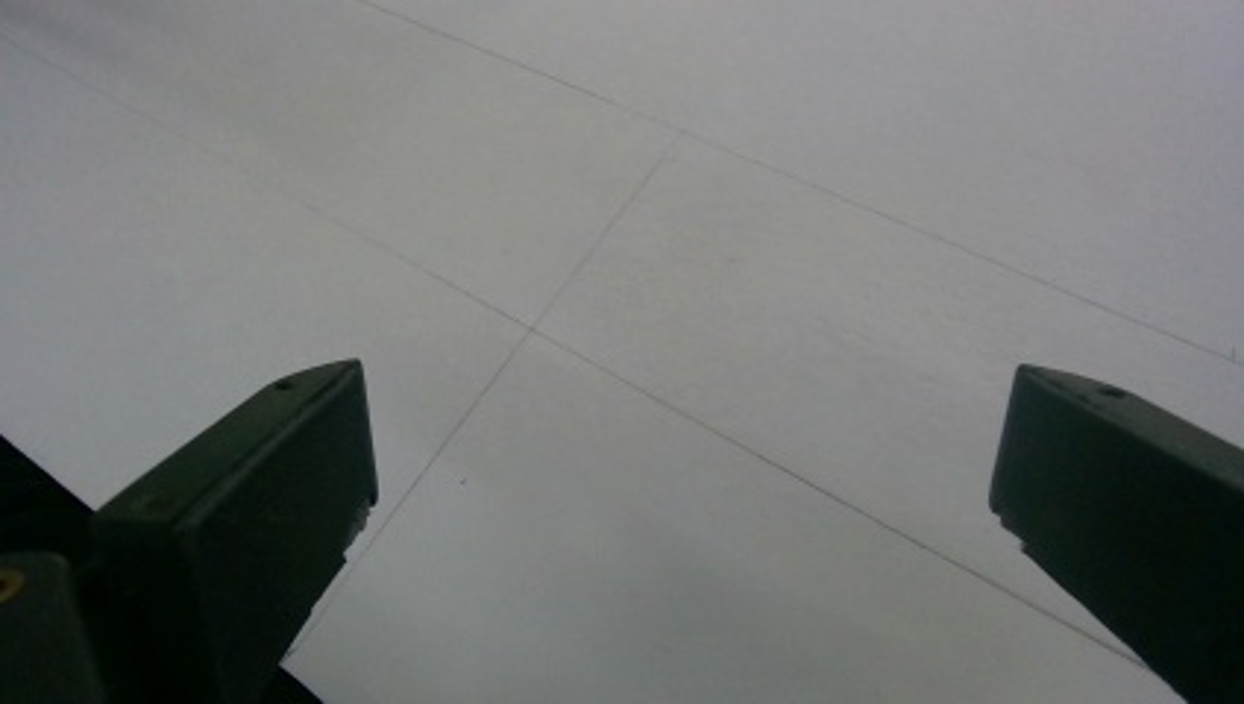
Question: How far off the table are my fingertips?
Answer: I'd estimate 68 millimetres.

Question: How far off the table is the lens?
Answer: The camera is at 172 millimetres.

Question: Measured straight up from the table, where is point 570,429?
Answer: Its height is 0 millimetres.

